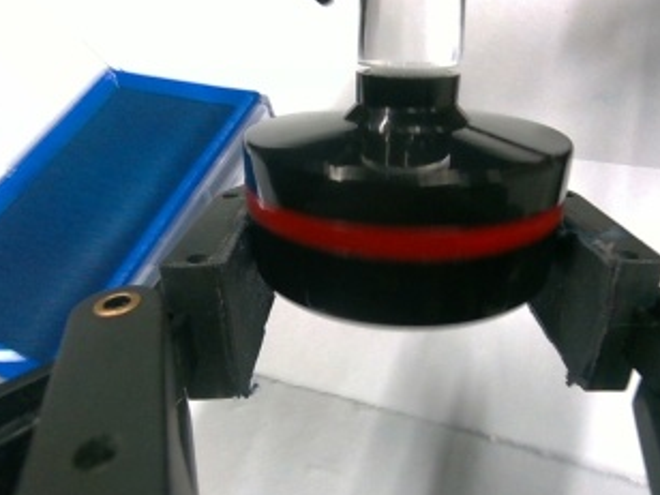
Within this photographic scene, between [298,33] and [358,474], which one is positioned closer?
[358,474]

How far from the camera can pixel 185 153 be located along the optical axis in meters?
0.190

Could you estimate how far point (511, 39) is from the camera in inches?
8.24

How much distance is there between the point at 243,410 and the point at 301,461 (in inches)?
0.94

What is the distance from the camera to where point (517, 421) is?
123 millimetres

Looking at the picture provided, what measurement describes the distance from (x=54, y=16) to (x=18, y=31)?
23 millimetres

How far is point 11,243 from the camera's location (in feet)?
0.592

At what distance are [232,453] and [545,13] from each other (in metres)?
0.230

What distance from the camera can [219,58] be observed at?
0.245m

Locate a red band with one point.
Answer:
[408,241]

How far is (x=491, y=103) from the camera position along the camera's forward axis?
0.622 feet

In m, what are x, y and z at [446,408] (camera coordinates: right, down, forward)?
(0.033, 0.046, 0.129)

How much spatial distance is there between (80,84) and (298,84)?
0.401 ft

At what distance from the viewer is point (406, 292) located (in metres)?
0.060

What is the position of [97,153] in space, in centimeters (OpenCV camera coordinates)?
(-9.5, -3.9, 20.0)

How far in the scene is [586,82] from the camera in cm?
18.5

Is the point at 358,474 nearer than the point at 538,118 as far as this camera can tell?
Yes

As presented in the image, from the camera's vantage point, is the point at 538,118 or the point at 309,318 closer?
the point at 309,318
